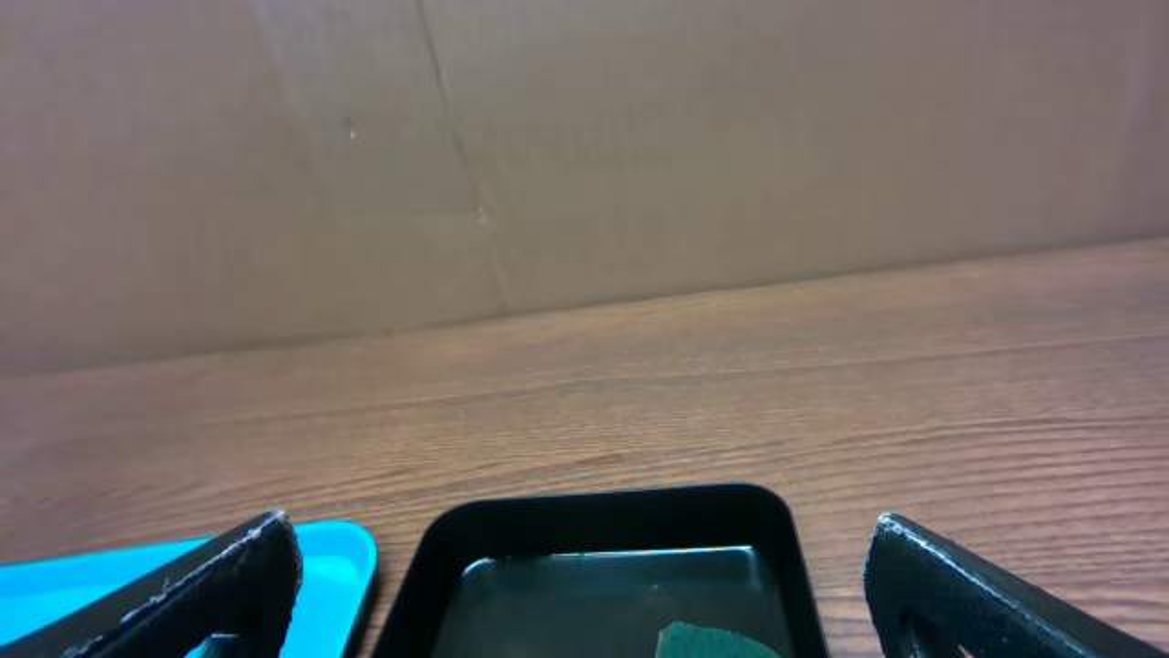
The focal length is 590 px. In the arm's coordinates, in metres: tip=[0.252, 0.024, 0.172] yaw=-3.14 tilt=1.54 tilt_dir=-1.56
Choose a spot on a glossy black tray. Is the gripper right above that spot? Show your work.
Glossy black tray: pixel (558, 576)
Going straight down, the gripper lands: below the picture
Error right in the picture ≈ -0.047 m
Error up in the picture ≈ 0.158 m
Picture right, in the arm's axes = (cos(yaw), sin(yaw)) = (cos(-3.14), sin(-3.14)) = (-1.000, -0.002)
Picture up, in the arm's axes = (-sin(yaw), cos(yaw)) = (0.002, -1.000)
Move = error right · picture right + error up · picture up = -0.047 · (-1.000, -0.002) + 0.158 · (0.002, -1.000) = (0.047, -0.158) m
Goal = tip + move = (0.252, 0.024) + (0.047, -0.158) = (0.299, -0.134) m
Distance to move = √(0.047² + (-0.158)²) = 0.165 m
Lined up (within 0.02 m)? 0.165 ≥ 0.02, so no
